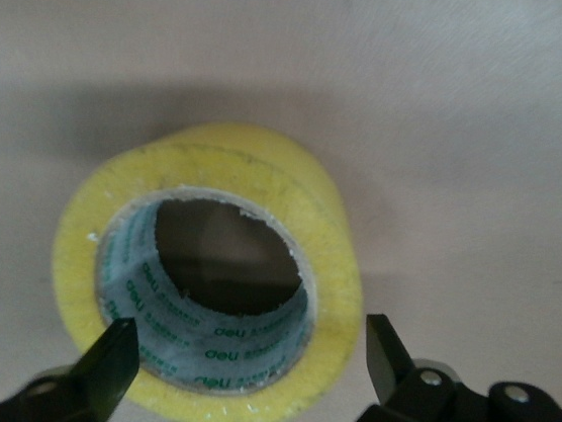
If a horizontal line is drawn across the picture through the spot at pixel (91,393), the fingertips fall above it.
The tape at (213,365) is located 22 millimeters from the end effector's fingertips.
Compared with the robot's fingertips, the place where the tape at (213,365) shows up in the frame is lower.
